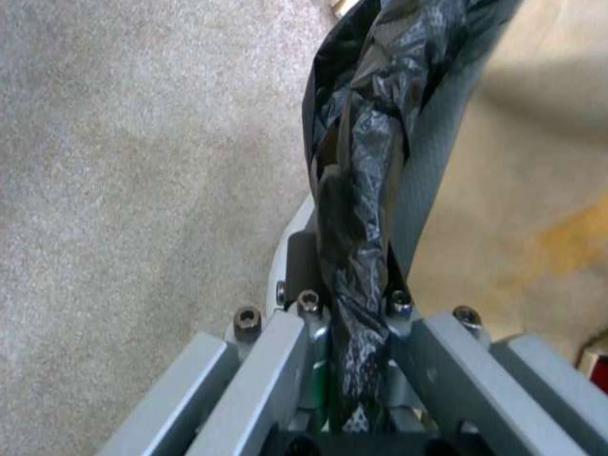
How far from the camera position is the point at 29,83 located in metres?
0.252

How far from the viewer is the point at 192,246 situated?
317mm

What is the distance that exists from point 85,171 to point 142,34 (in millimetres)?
111

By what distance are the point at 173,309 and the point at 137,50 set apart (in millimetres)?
189

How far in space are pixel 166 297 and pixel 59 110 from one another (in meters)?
0.151

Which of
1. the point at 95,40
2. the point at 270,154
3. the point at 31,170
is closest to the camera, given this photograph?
the point at 31,170

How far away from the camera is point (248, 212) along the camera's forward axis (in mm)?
346

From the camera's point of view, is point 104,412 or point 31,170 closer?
point 31,170

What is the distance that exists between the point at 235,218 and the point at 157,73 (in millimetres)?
130

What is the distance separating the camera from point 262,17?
1.189 feet

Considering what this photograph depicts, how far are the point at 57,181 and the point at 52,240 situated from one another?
0.121 ft

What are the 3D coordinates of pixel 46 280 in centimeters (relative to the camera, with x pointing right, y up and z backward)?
(-21.2, -3.3, -25.7)

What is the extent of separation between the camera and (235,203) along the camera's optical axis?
339 mm

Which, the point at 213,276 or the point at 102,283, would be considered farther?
the point at 213,276

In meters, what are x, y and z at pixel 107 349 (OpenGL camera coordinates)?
(-0.177, -0.083, -0.282)

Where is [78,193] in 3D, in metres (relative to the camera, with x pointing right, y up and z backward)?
(-0.193, 0.022, -0.267)

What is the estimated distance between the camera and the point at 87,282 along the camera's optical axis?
0.272 metres

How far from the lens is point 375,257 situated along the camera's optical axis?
0.091 metres

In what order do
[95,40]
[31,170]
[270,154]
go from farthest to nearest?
[270,154] → [95,40] → [31,170]

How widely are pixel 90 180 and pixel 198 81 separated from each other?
12.4 centimetres

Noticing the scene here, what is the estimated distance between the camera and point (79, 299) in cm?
27.0

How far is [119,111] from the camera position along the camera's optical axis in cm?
28.4

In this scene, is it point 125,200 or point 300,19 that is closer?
point 125,200
